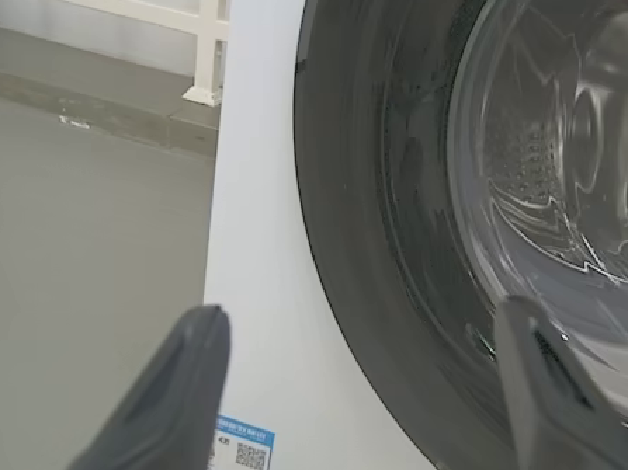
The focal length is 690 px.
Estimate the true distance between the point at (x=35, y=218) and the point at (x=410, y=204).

30.2 inches.

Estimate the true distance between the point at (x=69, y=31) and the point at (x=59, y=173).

12.7 inches.

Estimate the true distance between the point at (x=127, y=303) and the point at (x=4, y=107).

24.6 inches.

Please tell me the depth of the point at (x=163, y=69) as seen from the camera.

51.4 inches.

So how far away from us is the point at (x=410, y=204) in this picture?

16.8 inches.

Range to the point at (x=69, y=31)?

51.4 inches.

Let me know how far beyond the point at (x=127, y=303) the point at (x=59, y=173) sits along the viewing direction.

10.0 inches.

